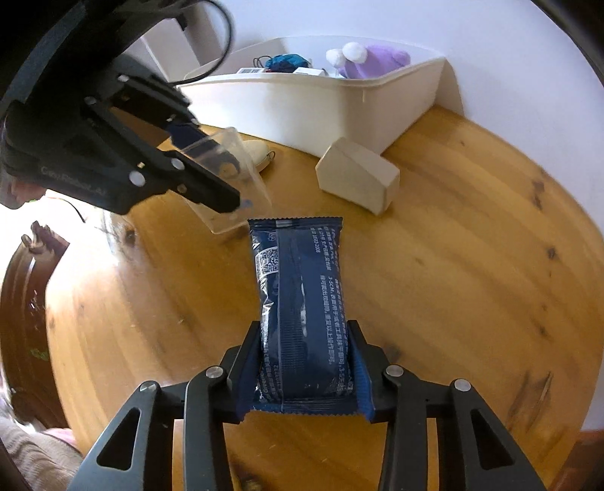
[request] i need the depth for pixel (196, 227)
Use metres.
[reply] I'd estimate 0.196m.
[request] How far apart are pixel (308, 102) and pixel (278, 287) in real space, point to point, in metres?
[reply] Roughly 0.151m in a straight line.
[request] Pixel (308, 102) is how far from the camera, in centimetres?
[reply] Roughly 15.6cm.
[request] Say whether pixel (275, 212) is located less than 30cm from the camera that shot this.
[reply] yes
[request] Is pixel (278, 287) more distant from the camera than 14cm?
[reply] no
